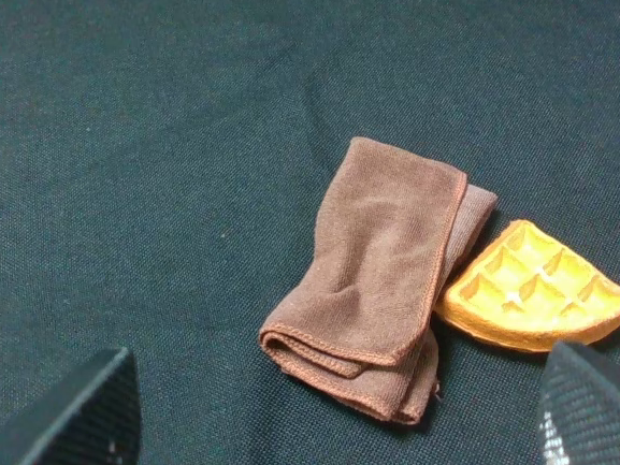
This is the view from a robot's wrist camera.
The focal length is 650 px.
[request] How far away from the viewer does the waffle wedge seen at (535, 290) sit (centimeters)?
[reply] The waffle wedge seen at (535, 290) has a depth from the camera of 33 centimetres.
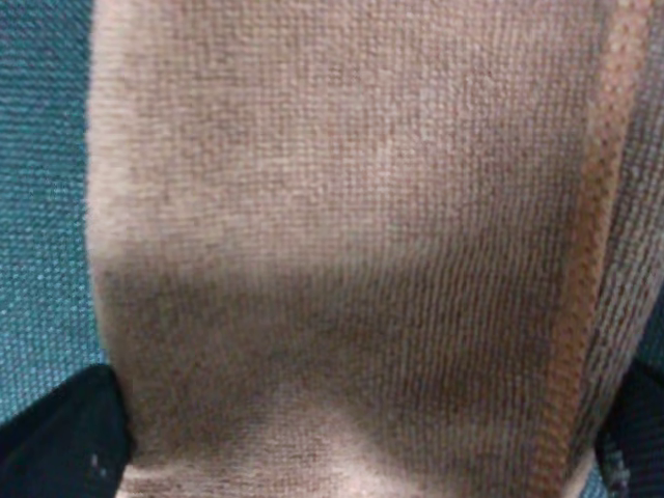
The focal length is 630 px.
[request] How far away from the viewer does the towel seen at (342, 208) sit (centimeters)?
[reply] The towel seen at (342, 208) has a depth from the camera of 9 centimetres.
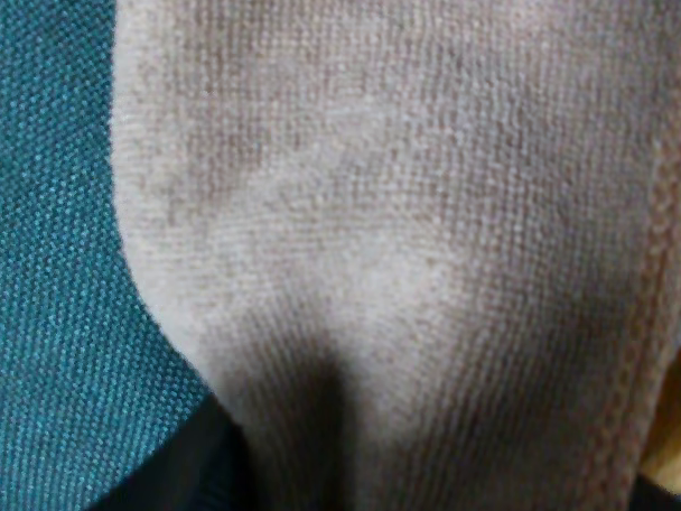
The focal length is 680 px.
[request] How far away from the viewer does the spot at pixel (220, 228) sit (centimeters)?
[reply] The spot at pixel (220, 228) has a depth from the camera of 9 centimetres.
